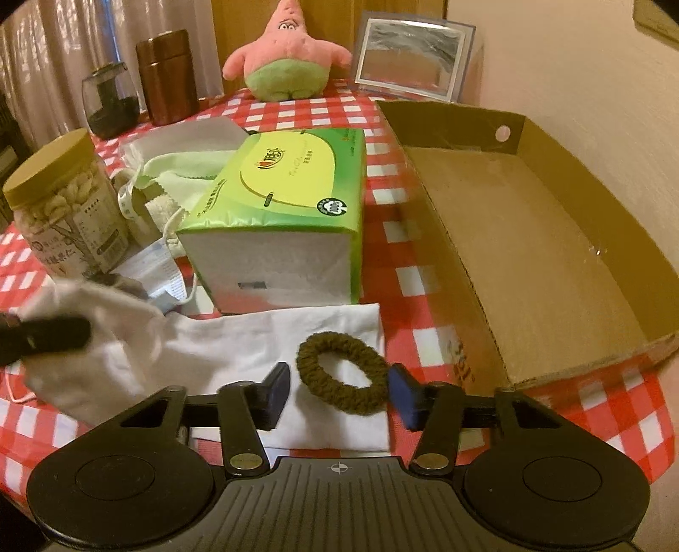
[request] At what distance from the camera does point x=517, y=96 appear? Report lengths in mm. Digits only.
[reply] 342
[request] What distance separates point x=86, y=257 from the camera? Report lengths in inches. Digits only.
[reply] 8.0
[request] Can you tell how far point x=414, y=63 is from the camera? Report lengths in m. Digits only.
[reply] 0.444
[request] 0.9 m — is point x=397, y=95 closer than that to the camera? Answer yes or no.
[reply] yes
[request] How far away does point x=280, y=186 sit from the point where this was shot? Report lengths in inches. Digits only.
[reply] 6.5
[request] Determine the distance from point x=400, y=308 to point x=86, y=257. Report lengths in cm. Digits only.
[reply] 25.5
